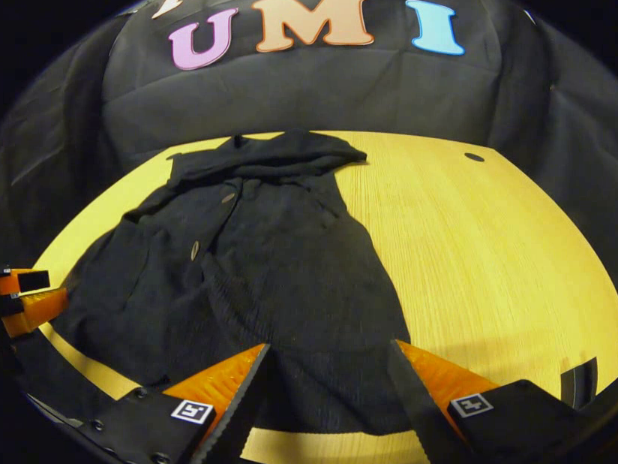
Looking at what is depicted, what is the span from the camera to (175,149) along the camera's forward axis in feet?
2.455

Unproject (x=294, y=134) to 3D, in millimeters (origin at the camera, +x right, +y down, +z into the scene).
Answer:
(-33, -246, 506)

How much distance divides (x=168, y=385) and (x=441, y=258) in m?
0.310

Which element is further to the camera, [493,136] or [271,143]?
[493,136]

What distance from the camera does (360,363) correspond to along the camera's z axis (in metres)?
0.155

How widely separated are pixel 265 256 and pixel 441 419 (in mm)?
228

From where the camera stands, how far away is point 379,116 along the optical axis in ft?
2.292

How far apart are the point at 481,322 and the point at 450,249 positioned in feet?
0.362

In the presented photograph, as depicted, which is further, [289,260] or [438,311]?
[289,260]

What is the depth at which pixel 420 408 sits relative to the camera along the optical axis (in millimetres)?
72

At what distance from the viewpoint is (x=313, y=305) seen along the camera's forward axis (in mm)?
204

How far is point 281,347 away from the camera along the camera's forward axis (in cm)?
17.1

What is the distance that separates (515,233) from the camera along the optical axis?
0.279 m

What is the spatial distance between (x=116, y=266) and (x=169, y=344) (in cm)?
16.4

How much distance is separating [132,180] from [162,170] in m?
0.107

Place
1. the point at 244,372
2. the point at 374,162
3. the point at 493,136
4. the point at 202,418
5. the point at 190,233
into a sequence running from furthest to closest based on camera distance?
the point at 493,136 → the point at 374,162 → the point at 190,233 → the point at 244,372 → the point at 202,418

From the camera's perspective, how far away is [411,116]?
2.226 ft

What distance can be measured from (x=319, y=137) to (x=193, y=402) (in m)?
0.545

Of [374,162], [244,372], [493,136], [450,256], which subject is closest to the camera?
[244,372]

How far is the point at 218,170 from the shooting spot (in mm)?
402

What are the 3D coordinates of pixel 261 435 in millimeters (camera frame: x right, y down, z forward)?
(-37, 159, 113)

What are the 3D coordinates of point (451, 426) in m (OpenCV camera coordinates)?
(0.050, 0.074, 0.047)

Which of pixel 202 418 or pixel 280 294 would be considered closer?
pixel 202 418
